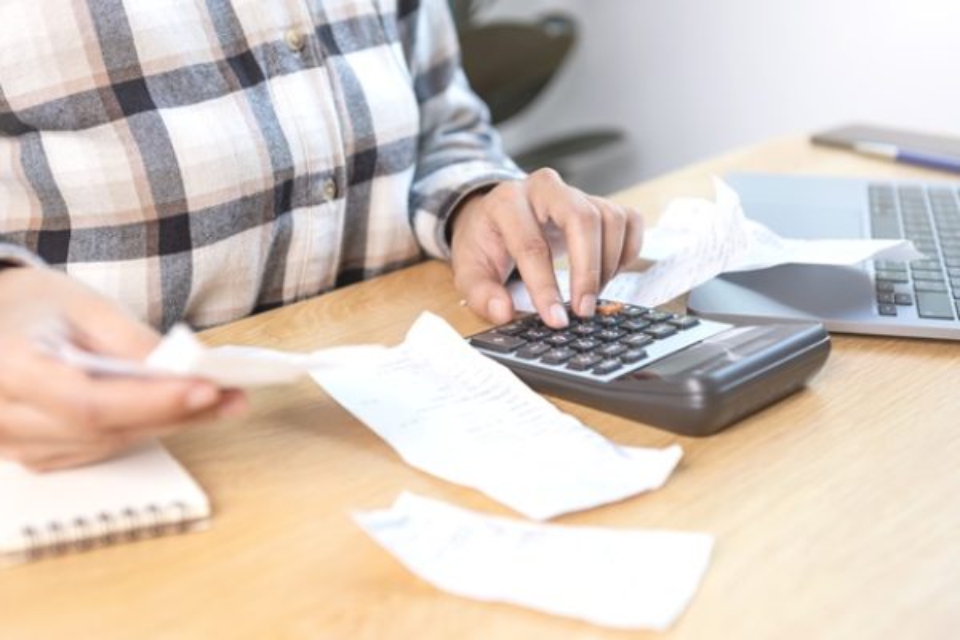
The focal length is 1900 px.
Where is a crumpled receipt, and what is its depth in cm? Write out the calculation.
Location: (719, 250)
Edge pixels: (511, 285), (908, 240)
Size in the image = √((908 − 511)² + (285 − 240)²) = 400 px
True size ≈ 21.8 cm
Distance from the camera = focal length × true size / size in the image = 1900 × 21.8 / 400 = 103.5 cm
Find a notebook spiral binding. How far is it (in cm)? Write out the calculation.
Location: (103, 530)
Edge pixels: (21, 544), (189, 514)
Size in the image = √((189 − 21)² + (544 − 514)²) = 171 px
True size ≈ 7.0 cm
Distance from the camera = focal length × true size / size in the image = 1900 × 7.0 / 171 = 77.8 cm
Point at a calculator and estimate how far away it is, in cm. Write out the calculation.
Location: (660, 362)
Edge pixels: (471, 343), (820, 368)
Size in the image = √((820 − 471)² + (368 − 343)²) = 350 px
True size ≈ 16.4 cm
Distance from the camera = focal length × true size / size in the image = 1900 × 16.4 / 350 = 89.0 cm
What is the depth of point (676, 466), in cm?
83.3
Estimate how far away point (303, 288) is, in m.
1.13
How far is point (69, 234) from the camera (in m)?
1.02
